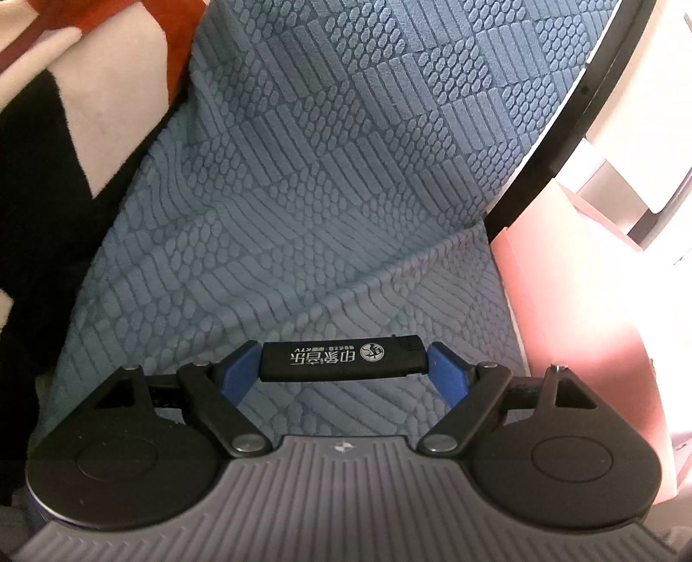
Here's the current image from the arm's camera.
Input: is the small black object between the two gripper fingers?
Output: Yes, it's sitting between the blue pads of the two fingers.
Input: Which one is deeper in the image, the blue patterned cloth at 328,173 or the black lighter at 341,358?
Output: blue patterned cloth
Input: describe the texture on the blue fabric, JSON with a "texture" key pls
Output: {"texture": "raised patchwork of striped blocks and pebble-like ovals"}
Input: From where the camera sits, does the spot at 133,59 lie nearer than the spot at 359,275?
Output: yes
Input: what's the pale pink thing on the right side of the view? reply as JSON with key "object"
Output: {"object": "box"}
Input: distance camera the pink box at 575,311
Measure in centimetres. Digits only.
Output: 24.6
